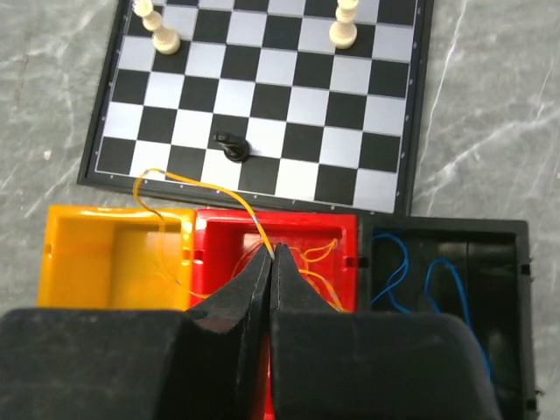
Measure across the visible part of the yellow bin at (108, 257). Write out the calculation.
True size ≈ 11.8 cm
Edge pixels: (43, 256), (192, 260)
Size in pixels = √((192 − 43)² + (260 − 256)²) = 149 px
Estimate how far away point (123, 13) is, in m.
0.350
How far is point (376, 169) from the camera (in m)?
0.311
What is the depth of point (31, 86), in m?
0.371
